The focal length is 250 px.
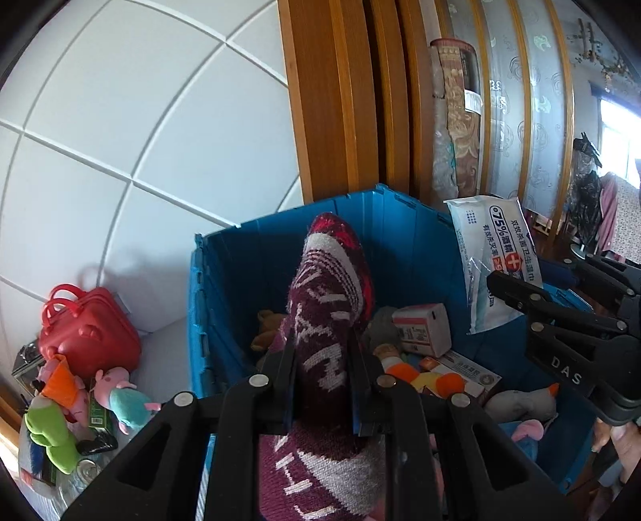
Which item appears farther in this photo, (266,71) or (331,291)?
(266,71)

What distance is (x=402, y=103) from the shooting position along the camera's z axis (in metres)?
0.57

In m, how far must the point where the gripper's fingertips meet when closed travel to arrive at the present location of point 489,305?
0.13

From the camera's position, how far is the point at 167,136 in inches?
17.15

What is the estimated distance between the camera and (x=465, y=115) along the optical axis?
686 millimetres

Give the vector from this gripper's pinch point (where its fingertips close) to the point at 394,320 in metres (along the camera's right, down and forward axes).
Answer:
(0.148, 0.063, 0.339)

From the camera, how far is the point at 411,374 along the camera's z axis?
29.7cm

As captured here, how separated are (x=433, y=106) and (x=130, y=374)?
124.4 cm

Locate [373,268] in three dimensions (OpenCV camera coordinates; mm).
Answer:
(130, -7, 591)

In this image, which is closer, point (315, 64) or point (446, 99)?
point (315, 64)

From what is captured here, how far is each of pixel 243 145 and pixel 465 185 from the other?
2.791 ft

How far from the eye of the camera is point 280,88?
1.709ft

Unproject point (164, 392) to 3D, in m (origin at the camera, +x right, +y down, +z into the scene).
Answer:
(-0.371, 0.290, 0.452)

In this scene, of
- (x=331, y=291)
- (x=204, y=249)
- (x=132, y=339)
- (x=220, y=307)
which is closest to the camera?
(x=331, y=291)

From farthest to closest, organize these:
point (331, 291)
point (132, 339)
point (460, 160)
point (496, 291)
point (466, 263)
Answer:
point (460, 160) > point (132, 339) > point (466, 263) > point (496, 291) > point (331, 291)

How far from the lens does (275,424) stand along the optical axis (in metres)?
0.06

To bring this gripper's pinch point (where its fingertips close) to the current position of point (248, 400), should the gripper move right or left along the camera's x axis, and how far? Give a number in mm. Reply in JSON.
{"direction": "left", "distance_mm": 20}

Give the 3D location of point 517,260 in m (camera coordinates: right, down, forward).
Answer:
(0.141, -0.007, 0.134)

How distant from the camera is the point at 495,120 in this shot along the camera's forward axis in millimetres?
755

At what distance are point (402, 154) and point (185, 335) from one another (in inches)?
32.65

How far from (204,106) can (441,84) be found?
2.699 feet

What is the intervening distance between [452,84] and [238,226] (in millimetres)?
932

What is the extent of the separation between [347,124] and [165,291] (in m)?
0.67

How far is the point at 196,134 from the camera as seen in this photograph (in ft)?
1.56

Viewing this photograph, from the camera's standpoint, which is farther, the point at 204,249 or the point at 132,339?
the point at 132,339

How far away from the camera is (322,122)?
1.720 ft

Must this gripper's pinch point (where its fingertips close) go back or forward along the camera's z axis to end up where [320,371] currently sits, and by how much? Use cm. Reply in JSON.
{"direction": "back", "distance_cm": 5.0}
